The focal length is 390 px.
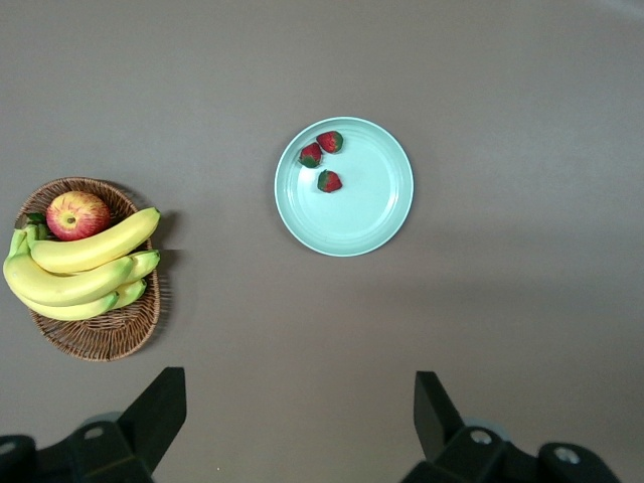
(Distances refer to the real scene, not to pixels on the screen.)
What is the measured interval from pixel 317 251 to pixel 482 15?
1.340 ft

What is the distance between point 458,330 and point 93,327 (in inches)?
22.67

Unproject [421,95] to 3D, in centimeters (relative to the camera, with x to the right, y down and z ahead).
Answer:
(13.9, -21.9, 56.3)

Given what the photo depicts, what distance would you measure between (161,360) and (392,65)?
57.7cm

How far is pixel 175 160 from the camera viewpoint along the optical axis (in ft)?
1.91

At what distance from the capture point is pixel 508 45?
0.55 metres

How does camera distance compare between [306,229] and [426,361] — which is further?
[426,361]

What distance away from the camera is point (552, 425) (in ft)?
2.07

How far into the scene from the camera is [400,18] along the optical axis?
549 millimetres

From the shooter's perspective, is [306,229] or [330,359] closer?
[306,229]

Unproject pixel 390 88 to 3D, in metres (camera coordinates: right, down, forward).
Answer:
(0.095, -0.228, 0.562)

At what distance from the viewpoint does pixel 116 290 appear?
547 millimetres

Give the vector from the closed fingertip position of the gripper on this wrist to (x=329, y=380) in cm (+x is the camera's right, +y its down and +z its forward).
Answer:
(1.7, 15.5, 46.3)

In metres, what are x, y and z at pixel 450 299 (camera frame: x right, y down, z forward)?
(0.194, 0.083, 0.605)

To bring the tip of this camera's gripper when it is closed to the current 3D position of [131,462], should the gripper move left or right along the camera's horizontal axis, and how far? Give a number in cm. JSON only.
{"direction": "left", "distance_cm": 3.3}

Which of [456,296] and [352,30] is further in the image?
[456,296]

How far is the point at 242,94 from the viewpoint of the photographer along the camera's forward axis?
56.6cm

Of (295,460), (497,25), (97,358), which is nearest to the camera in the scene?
(497,25)

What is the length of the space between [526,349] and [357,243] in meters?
0.32

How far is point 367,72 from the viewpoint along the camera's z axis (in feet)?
1.84

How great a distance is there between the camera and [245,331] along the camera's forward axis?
0.62 metres

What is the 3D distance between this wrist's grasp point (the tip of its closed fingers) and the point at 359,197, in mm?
439

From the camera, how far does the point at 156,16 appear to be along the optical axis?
1.811ft

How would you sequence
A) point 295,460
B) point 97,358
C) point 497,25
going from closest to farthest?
point 497,25 → point 97,358 → point 295,460

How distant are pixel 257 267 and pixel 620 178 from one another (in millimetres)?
562

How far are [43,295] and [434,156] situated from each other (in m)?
0.57

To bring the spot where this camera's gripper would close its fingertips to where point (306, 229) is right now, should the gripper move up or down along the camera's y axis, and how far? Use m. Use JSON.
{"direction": "up", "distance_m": 0.086}
